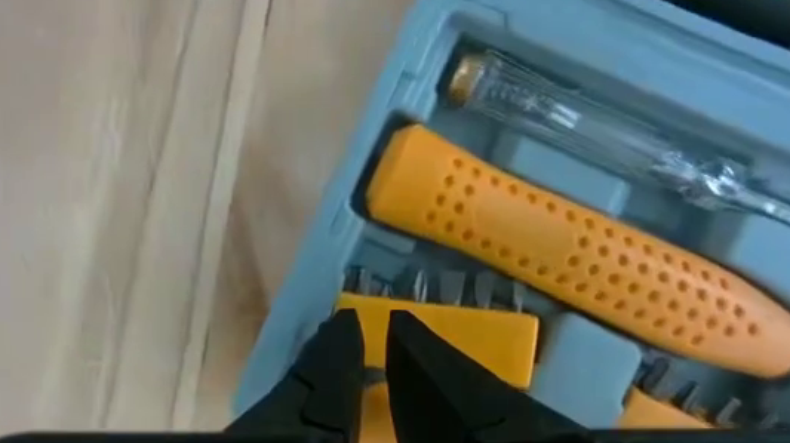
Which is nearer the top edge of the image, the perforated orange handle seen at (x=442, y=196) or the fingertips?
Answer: The perforated orange handle seen at (x=442, y=196).
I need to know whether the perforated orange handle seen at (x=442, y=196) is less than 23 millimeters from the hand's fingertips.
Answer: No.
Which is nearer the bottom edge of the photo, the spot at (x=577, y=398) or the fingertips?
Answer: The spot at (x=577, y=398).
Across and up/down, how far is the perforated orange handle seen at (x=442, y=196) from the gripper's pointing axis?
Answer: Right 12 millimeters, up 30 millimeters.
